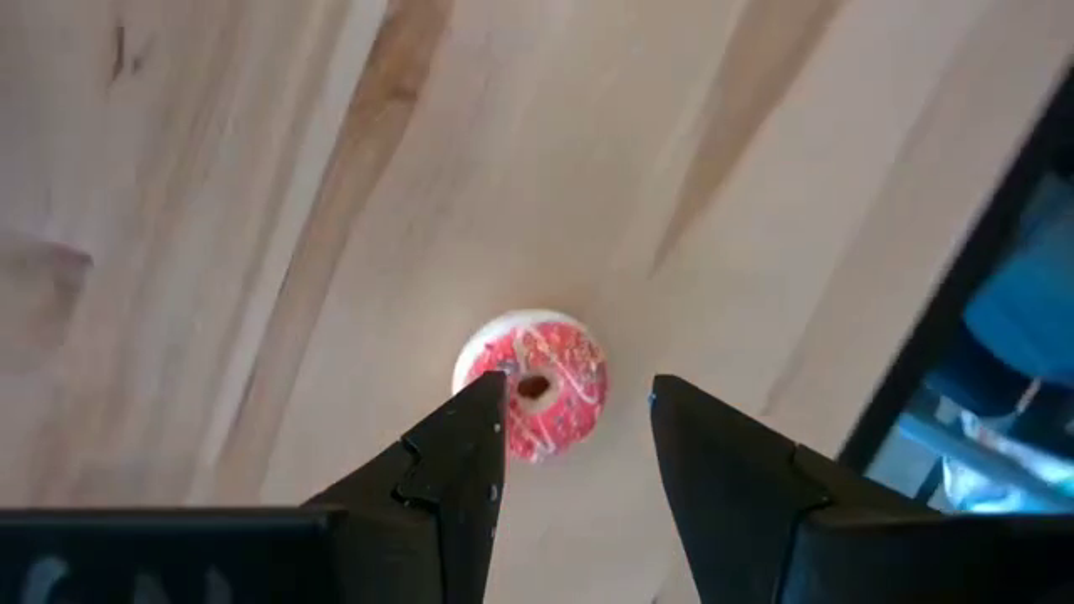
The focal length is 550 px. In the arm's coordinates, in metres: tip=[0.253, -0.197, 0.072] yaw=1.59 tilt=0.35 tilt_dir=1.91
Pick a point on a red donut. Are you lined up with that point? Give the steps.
Red donut: pixel (534, 385)
Spot straight below the gripper: (502, 318)
Error right in the picture ≈ 0.009 m
Error up in the picture ≈ -0.022 m
Picture right, in the arm's axes = (cos(yaw), sin(yaw)) = (cos(1.59), sin(1.59)) = (-0.019, 1.000)
Picture up, in the arm's axes = (-sin(yaw), cos(yaw)) = (-1.000, -0.019)
Move = error right · picture right + error up · picture up = 0.009 · (-0.019, 1.000) + (-0.022) · (-1.000, -0.019) = (0.022, 0.009) m
New position = tip + move = (0.253, -0.197) + (0.022, 0.009) = (0.275, -0.188) m
Length of the move = √(0.022² + 0.009²) = 0.024 m
Lined up (within 0.02 m)? 0.024 ≥ 0.02, so no
